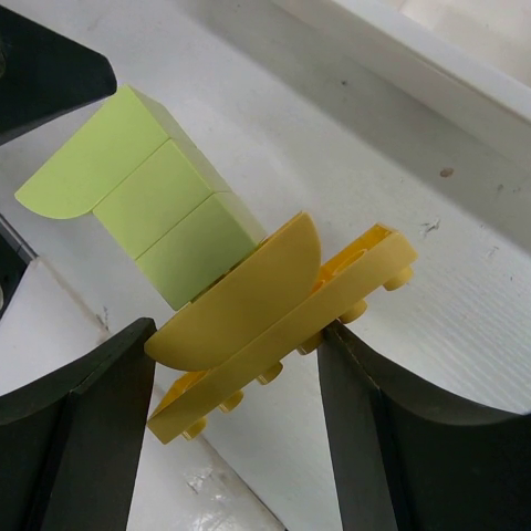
Input: What width must the gripper clear to close on the light green lego seen at <219, 232> in inches? Digits only.
Output: 0.7
Input: Can you tell how far the green brick seen at <131, 126> is from the camera in inches? Digits only.
Output: 4.7
Input: How much distance lies between the green brick seen at <131, 126> and the light green lego seen at <219, 232>, point to point in inches? Digits only.
Output: 1.5
Input: longest dimension the light green lego seen at <219, 232>
[inches] Digits only.
Output: 1.4
